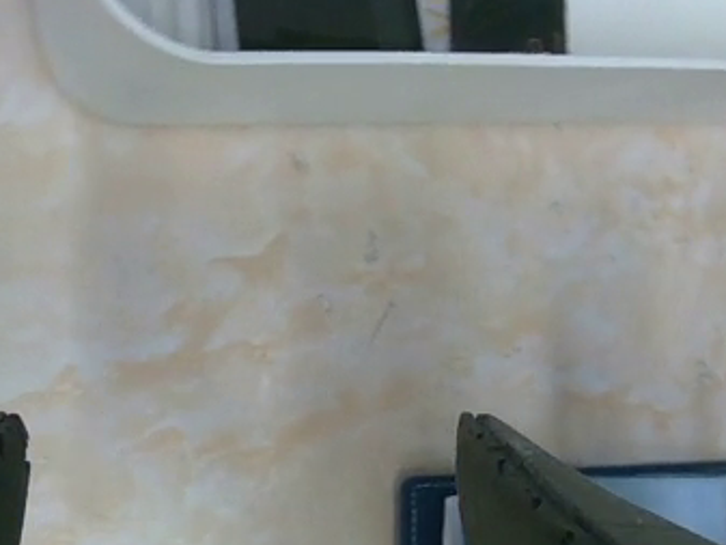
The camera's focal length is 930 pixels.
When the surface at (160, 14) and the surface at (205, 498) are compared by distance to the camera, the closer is the surface at (160, 14).
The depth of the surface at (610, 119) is 14.3 inches.
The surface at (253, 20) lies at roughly 11.4 inches from the camera.
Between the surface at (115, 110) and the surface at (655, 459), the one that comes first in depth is the surface at (115, 110).
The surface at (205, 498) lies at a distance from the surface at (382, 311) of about 3.4 inches.
